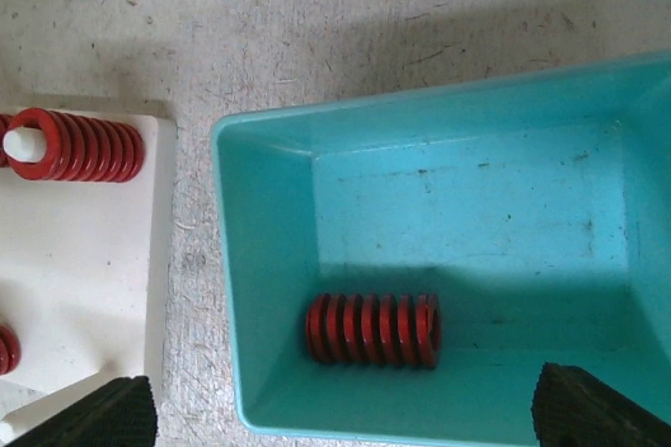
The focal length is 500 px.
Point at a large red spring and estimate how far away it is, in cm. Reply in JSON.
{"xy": [355, 328], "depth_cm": 19.9}
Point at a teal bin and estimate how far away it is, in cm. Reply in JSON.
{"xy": [550, 201], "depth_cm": 19.6}
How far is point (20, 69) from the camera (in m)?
0.28
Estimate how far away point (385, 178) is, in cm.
21.7
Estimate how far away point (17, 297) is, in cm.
27.5
